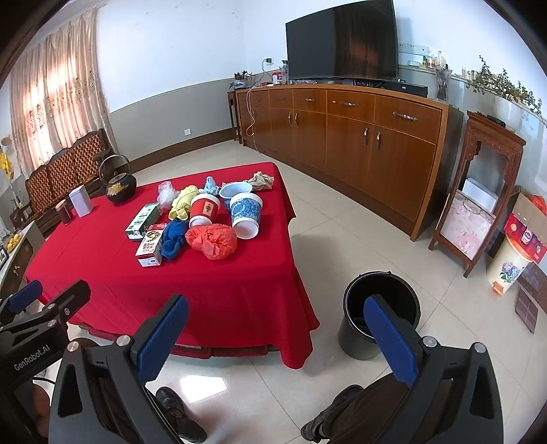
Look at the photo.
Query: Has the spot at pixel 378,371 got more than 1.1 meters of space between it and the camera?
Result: No
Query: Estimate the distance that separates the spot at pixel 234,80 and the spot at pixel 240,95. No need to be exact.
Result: Looks like 69 centimeters.
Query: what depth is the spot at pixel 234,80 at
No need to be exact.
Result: Close to 236 centimeters.
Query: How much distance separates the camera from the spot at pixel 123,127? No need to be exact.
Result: The camera is 197 centimeters from the spot at pixel 123,127.
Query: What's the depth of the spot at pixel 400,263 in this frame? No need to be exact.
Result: 91 centimeters from the camera.
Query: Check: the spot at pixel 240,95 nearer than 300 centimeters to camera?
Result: Yes
